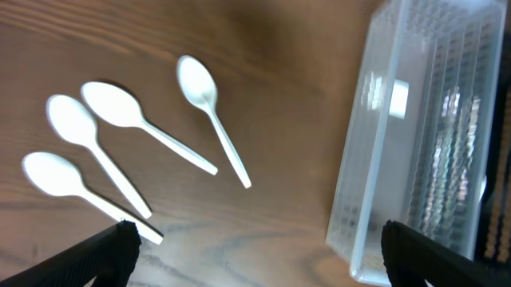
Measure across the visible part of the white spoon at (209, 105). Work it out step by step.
Actual size ≈ 14.8 cm
Endpoints: (181, 56), (242, 163)
Size in pixels = √((242 − 181)² + (163 − 56)²) = 123 px
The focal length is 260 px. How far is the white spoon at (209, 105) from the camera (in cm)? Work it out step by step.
Depth = focal length × actual size / size in pixels = 260 × 14.8 / 123 = 31.3 cm
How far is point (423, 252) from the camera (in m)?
0.072
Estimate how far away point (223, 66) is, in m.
0.323
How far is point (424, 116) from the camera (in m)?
0.362
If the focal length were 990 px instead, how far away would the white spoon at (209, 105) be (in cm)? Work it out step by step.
Depth = focal length × actual size / size in pixels = 990 × 14.8 / 123 = 119.1 cm
